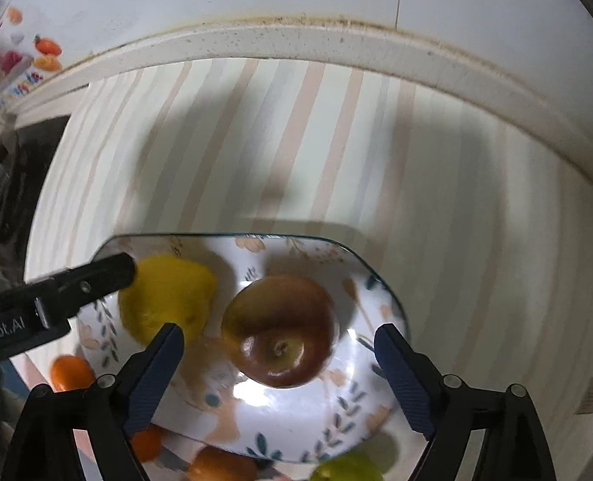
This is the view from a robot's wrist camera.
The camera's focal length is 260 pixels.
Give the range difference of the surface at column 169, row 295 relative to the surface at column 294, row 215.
Around -4.7 cm
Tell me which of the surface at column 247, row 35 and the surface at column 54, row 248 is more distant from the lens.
The surface at column 54, row 248
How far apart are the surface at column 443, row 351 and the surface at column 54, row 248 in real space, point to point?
Around 43.5 cm
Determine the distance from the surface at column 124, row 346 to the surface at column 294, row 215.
Around 19.3 cm
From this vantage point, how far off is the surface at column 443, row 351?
Around 16.0 cm
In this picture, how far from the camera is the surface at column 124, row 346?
Around 19.0 cm
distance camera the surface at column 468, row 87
Around 16.3 cm
